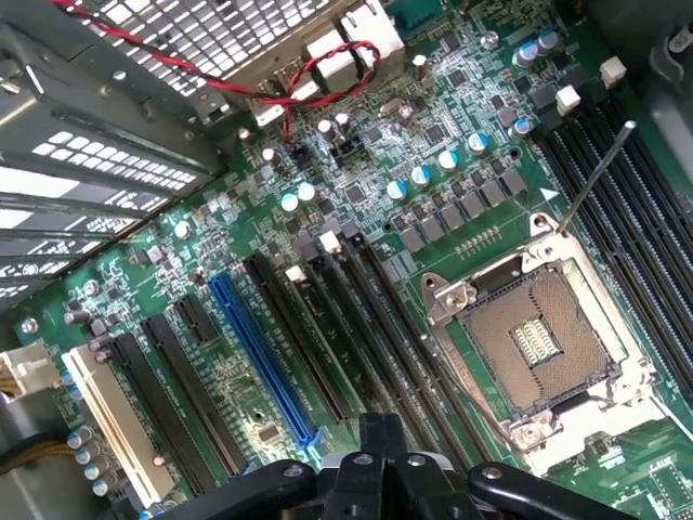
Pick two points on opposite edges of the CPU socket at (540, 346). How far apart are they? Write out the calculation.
Real span ≈ 7.9 cm
Opposite edges: (464, 388), (617, 305)
Apparent span = √((617 − 464)² + (388 − 305)²) = 174 px
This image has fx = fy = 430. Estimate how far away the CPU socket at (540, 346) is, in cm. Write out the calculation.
Depth = focal length × real span ÷ apparent span = 430 × 7.9 ÷ 174 = 19.5 cm
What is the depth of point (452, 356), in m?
0.20
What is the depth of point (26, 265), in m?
0.19
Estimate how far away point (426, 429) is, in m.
0.20
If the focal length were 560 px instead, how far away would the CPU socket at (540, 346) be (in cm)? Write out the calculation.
Depth = focal length × real span ÷ apparent span = 560 × 7.9 ÷ 174 = 25.4 cm
